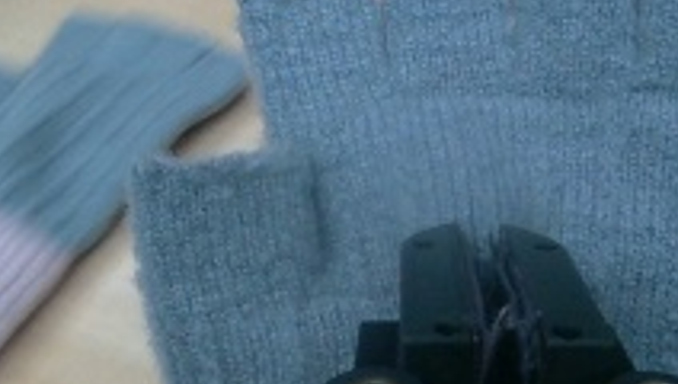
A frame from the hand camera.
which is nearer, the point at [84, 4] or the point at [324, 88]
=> Pretty sure it's the point at [324, 88].
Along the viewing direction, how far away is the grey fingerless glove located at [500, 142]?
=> The grey fingerless glove located at [500, 142] sits about 4.4 in away.
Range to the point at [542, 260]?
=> Roughly 3.6 in.
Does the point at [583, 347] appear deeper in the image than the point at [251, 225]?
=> no
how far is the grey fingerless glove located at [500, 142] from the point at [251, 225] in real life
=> They're about 1.7 in apart.
